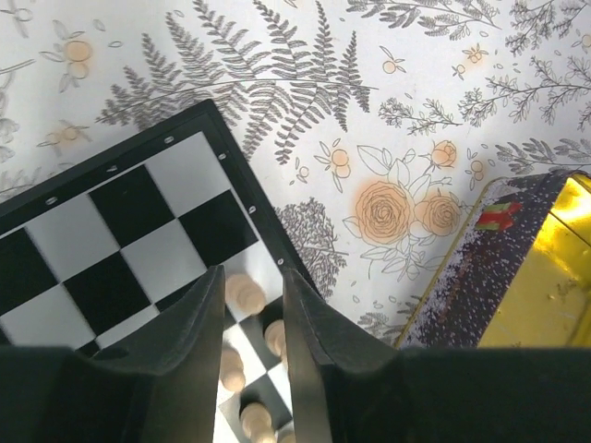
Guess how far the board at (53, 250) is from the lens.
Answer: 179mm
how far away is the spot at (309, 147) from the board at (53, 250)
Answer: 148mm
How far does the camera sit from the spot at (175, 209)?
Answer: 197mm
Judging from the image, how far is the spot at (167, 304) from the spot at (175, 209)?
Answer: 48mm
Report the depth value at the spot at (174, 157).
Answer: 197mm
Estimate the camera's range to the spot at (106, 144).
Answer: 201mm
